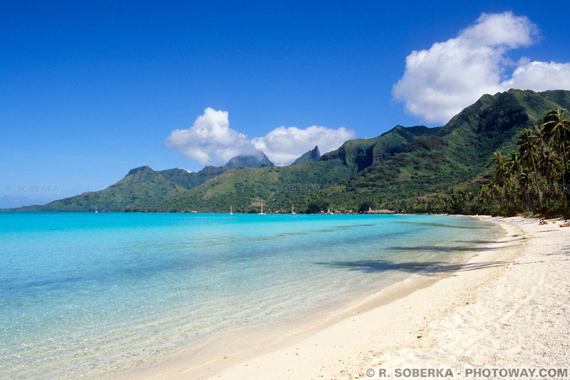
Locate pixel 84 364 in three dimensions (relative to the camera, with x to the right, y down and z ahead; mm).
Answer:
(-4242, 3679, 7000)

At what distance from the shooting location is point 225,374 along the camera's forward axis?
6.17m

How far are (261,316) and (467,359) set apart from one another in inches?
239

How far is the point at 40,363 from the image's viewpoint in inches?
279

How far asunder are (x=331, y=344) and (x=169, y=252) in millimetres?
23686

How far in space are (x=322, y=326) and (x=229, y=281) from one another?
25.4 ft

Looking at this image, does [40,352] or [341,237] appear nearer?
[40,352]

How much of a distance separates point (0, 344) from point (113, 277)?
940cm

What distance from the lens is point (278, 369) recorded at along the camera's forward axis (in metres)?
6.09

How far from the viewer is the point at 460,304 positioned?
940 cm

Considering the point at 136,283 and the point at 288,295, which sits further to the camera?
the point at 136,283

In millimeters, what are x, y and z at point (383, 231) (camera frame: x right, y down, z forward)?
(16608, 7023, 55558)

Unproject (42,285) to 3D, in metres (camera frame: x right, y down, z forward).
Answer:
(-11.41, 4.49, 15.60)

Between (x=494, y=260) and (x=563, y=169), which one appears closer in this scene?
(x=494, y=260)

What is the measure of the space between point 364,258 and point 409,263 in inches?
132

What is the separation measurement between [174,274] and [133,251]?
1367cm

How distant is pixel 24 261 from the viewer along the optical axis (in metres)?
23.7

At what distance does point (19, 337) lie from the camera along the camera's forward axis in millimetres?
8703

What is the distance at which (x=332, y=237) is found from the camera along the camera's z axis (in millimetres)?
44185

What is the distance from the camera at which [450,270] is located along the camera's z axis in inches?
661

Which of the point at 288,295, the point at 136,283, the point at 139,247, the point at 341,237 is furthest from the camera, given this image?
the point at 341,237

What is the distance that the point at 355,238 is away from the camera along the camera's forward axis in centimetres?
4226

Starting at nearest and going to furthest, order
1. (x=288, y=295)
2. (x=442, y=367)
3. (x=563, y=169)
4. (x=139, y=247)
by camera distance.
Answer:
(x=442, y=367) → (x=288, y=295) → (x=139, y=247) → (x=563, y=169)
